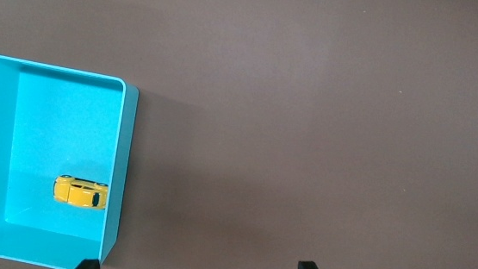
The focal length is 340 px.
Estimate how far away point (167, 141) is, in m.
0.607
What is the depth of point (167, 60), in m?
0.590
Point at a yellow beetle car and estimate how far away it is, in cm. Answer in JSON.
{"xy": [76, 191], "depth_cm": 58.4}
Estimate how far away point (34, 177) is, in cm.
62.4
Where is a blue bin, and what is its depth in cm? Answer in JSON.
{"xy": [43, 121], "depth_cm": 61.1}
